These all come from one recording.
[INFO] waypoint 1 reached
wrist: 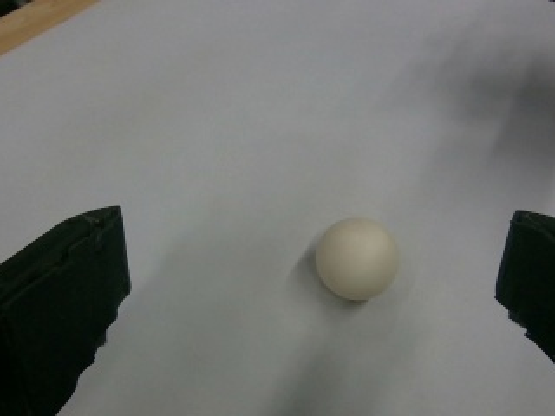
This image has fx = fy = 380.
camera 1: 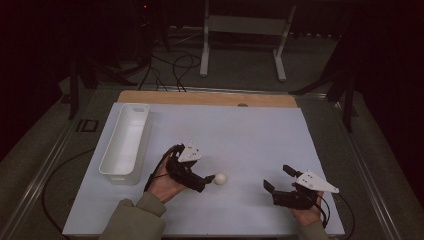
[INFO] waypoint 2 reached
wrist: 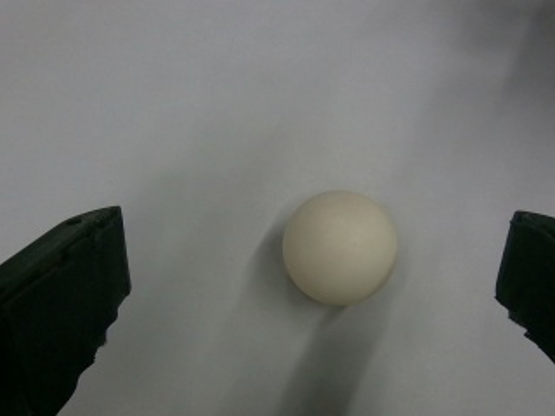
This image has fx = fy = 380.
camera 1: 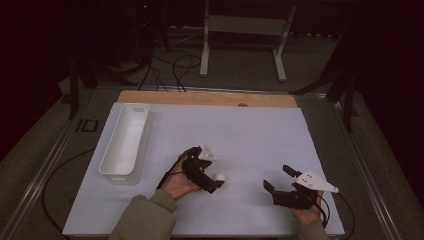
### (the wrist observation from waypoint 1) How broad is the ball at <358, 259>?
~3.9 cm

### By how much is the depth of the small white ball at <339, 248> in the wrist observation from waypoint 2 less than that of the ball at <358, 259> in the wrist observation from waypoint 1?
5.1 cm

